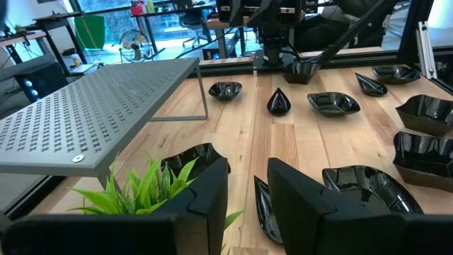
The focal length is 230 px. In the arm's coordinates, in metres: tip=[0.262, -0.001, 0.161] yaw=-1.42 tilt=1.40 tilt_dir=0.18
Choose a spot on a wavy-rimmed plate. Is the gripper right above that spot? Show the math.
Wavy-rimmed plate: pixel (206, 151)
Going straight down, the gripper lands: below the image
Gap right in the image ≈ -0.065 m
Gap up in the image ≈ 0.199 m
Image right, in the arm's axes = (cos(yaw), sin(yaw)) = (cos(-1.42), sin(-1.42)) = (0.150, -0.989)
Image up, in the arm's axes = (-sin(yaw), cos(yaw)) = (0.989, 0.150)
Move = gap right × image right + gap up × image up = -0.065 × (0.150, -0.989) + 0.199 × (0.989, 0.150) = (0.187, 0.094) m
Goal = tip + move = (0.262, -0.001) + (0.187, 0.094) = (0.449, 0.093) m
Distance to move = √(0.187² + 0.094²) = 0.209 m
Lined up (within 0.02 m)? 0.209 ≥ 0.02, so no
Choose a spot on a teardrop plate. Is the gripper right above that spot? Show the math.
Teardrop plate: pixel (263, 208)
Going straight down, the gripper lands: below the image
Gap right in the image ≈ 0.006 m
Gap up in the image ≈ 0.109 m
Image right, in the arm's axes = (cos(yaw), sin(yaw)) = (cos(-1.42), sin(-1.42)) = (0.150, -0.989)
Image up, in the arm's axes = (-sin(yaw), cos(yaw)) = (0.989, 0.150)
Move = gap right × image right + gap up × image up = 0.006 × (0.150, -0.989) + 0.109 × (0.989, 0.150) = (0.109, 0.010) m
Goal = tip + move = (0.262, -0.001) + (0.109, 0.010) = (0.371, 0.009) m
Distance to move = √(0.109² + 0.010²) = 0.109 m
Lined up (within 0.02 m)? 0.109 ≥ 0.02, so no
